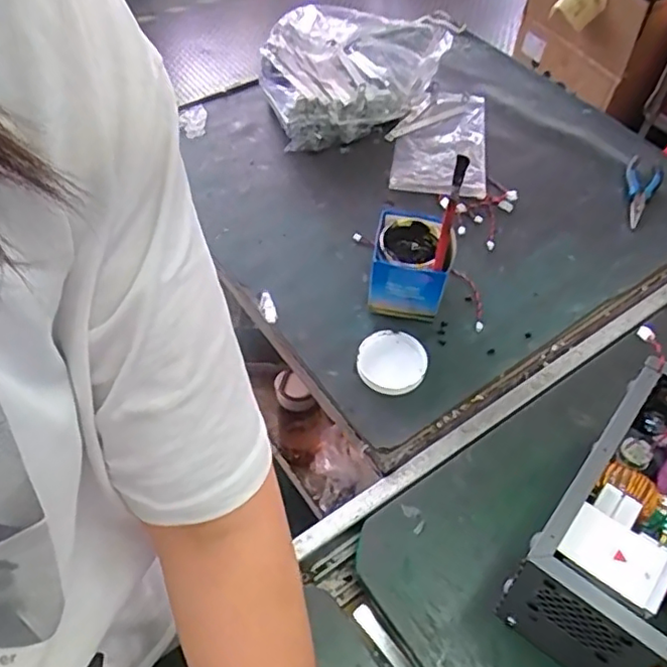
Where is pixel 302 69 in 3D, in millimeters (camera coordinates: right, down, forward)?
(-50, -430, 984)

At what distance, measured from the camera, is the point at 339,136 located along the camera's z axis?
1.003 m

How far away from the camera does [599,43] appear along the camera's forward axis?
164.6 centimetres

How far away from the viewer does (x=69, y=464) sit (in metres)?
0.274

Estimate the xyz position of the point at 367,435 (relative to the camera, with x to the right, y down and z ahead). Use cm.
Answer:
(3.9, 12.0, 70.7)

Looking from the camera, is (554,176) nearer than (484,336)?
No

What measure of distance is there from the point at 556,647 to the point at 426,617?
0.119 metres

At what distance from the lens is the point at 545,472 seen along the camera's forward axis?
648mm

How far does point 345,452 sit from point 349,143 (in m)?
0.528

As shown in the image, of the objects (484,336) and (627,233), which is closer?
(484,336)

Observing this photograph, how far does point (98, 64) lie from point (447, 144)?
0.854 m

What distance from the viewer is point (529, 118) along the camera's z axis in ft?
3.473

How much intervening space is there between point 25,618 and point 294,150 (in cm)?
83.1

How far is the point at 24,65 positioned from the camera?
0.204 meters

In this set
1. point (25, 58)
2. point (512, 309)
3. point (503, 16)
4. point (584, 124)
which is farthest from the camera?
point (503, 16)

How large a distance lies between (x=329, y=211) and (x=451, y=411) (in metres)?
0.377

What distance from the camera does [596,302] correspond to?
32.66 inches

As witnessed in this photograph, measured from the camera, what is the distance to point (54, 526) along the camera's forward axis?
273 mm

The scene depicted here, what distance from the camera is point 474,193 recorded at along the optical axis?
0.926 metres

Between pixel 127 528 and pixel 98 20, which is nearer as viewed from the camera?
pixel 98 20

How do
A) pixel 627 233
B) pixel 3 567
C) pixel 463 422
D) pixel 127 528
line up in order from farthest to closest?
pixel 627 233 → pixel 463 422 → pixel 127 528 → pixel 3 567

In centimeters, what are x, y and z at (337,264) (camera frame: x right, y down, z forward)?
(0.5, -10.0, 87.5)

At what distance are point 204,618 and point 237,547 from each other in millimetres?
49
